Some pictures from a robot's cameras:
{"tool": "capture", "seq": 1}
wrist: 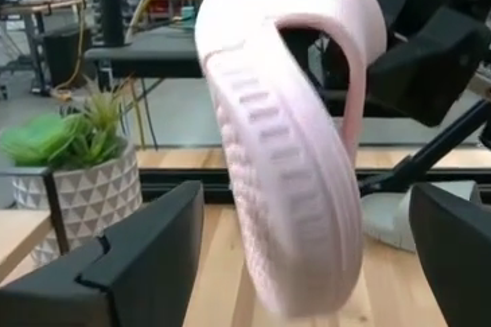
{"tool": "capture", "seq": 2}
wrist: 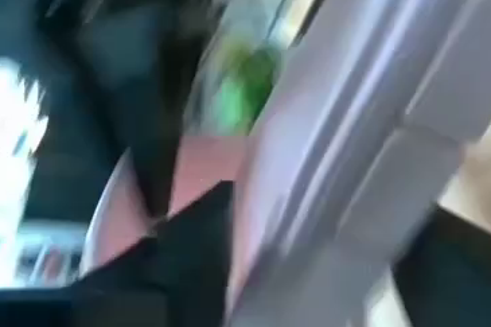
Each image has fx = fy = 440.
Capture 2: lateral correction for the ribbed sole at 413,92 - right
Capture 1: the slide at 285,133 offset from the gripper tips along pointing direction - 0.014m
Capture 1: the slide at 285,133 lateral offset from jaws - 0.006m left
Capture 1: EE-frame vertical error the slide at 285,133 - 0.012m up
